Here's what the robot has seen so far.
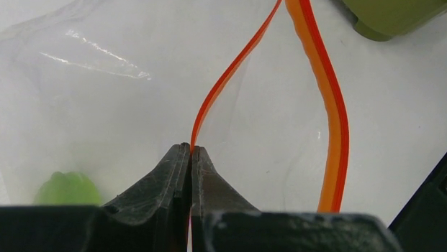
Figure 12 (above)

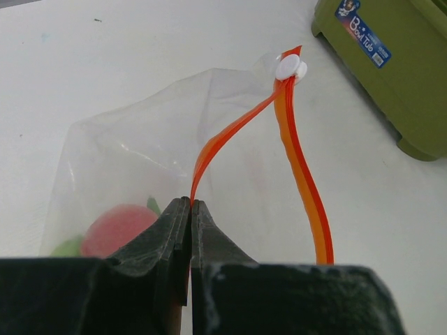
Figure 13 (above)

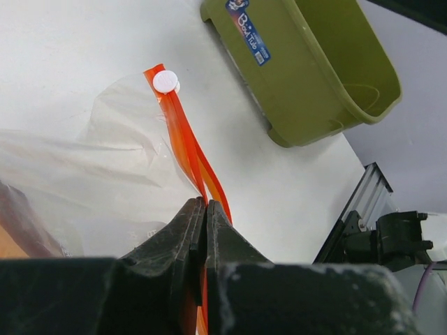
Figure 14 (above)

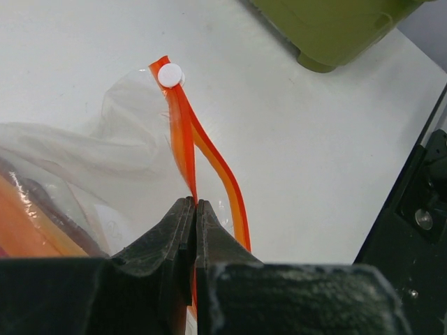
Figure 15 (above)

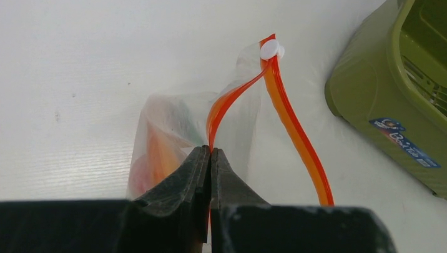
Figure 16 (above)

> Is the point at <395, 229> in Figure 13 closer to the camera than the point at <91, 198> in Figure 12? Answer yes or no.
No.
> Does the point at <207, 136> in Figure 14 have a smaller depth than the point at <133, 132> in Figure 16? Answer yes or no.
No.
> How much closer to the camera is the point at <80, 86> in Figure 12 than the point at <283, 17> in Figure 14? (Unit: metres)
0.097 meters.
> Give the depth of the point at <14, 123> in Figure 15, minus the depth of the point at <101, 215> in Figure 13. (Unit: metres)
-0.054 meters.
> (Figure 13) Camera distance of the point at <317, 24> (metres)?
Approx. 0.539 meters.
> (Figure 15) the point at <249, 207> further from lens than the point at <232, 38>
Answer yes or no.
No.
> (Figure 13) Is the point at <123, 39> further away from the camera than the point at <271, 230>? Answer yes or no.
Yes.
